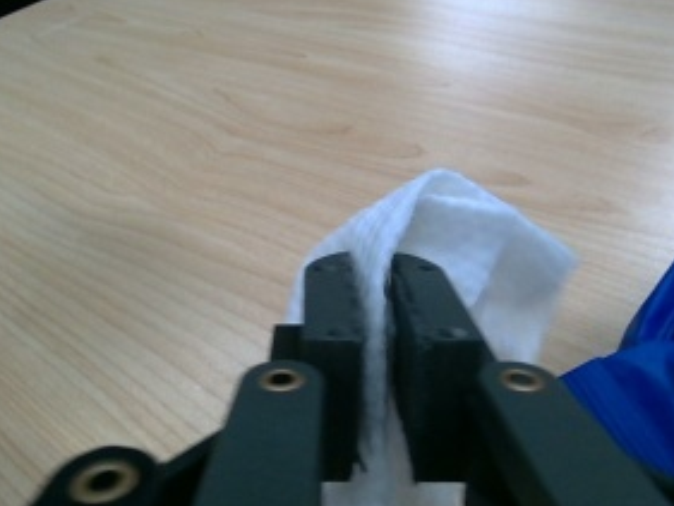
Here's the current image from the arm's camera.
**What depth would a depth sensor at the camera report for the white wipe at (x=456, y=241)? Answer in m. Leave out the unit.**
0.123

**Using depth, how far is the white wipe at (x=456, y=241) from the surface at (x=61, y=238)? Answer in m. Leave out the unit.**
0.187

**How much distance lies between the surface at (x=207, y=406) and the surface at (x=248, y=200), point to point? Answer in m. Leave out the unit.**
0.103

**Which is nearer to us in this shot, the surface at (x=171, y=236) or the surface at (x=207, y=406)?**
surface at (x=207, y=406)

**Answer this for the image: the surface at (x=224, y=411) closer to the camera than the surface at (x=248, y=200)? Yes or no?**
yes

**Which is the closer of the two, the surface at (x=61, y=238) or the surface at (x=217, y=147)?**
surface at (x=61, y=238)

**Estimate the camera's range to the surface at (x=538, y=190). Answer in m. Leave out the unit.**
0.222

